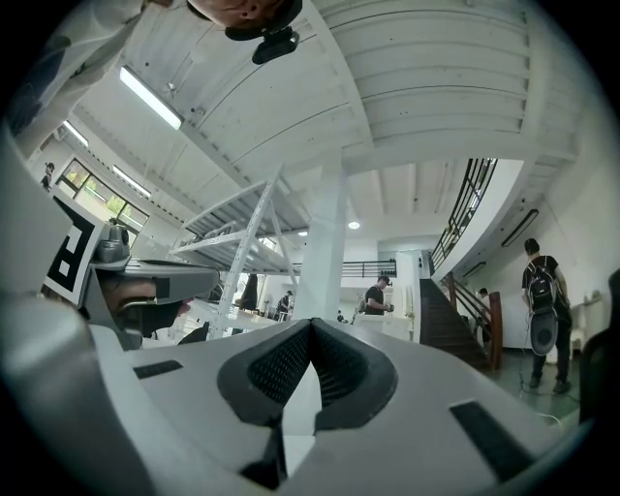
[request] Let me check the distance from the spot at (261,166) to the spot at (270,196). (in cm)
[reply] Approximately 145.3 cm
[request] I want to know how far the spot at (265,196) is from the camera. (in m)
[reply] Approximately 0.750 m
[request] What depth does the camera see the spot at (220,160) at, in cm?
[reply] Approximately 167.5 cm
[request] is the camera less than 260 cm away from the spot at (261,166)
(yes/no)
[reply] Yes
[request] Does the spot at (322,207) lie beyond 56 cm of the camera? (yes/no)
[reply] Yes
